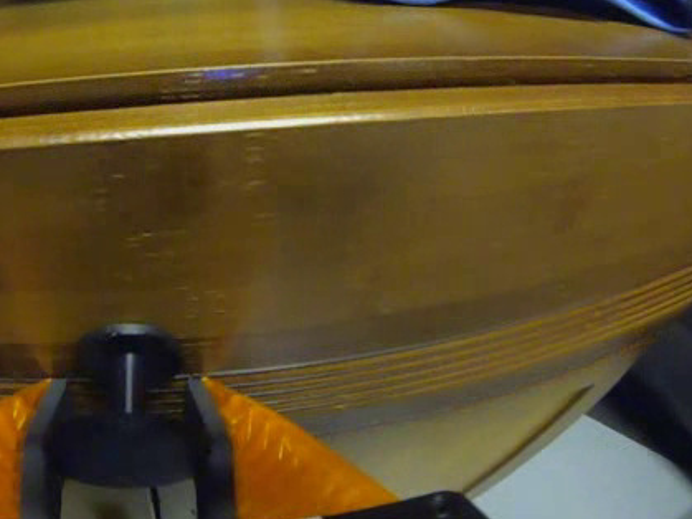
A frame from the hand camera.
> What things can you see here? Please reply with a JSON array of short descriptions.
["wooden furniture with a drawer-like front", "dark round knob", "gripper with orange and black fingers", "pale surface at the lower right", "shiny dark blue item at the top edge"]
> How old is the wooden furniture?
I can't tell its age from a photo.
> Relative to the camera, is the surface at (12,98) nearer than the surface at (233,422)? (Y/N)
Y
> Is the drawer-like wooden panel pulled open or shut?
It looks shut, or very nearly so.
